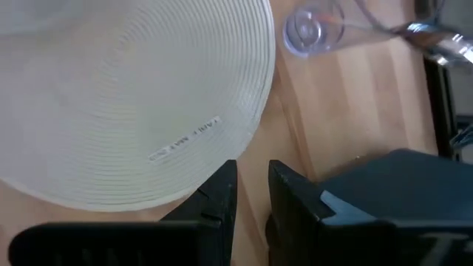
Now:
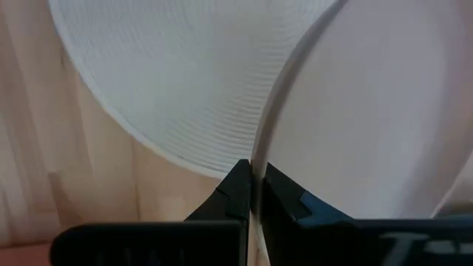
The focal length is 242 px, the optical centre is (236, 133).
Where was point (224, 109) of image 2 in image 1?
[111, 151]
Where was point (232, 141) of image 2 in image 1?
[128, 174]
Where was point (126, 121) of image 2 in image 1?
[27, 188]
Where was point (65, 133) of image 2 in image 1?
out of view
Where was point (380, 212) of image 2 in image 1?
hidden
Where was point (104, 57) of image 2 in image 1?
out of view
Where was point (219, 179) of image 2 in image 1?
[131, 211]
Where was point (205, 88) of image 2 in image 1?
[89, 139]
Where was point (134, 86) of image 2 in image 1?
[26, 157]
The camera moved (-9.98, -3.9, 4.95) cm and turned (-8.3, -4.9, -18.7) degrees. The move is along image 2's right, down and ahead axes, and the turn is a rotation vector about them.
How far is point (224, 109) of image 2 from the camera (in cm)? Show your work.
Same point in image 1: (111, 151)
Lens distortion: small
Corrected for the turn = (111, 151) rotated by (8.3, 4.9, 18.7) degrees = (141, 80)
Disparity in x = 141 - 224 = -83 px
Pixels from centre = 141 - 236 = -95 px
Depth = (focal length * move right - pixels from centre * move ahead) / disparity = (242 * (-9.98) - (-95) * 4.95) / (-83) = (-2415.16 - (-470.25)) / (-83) = -1944.91 / (-83) = 23.4 cm
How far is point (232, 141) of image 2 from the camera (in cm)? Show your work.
Same point in image 1: (128, 174)
Lens distortion: small
Corrected for the turn = (128, 174) rotated by (8.3, 4.9, 18.7) degrees = (150, 106)
Disparity in x = 150 - 232 = -82 px
Pixels from centre = 150 - 236 = -86 px
Depth = (focal length * move right - pixels from centre * move ahead) / disparity = (242 * (-9.98) - (-86) * 4.95) / (-82) = (-2415.16 - (-425.7)) / (-82) = -1989.46 / (-82) = 24.3 cm
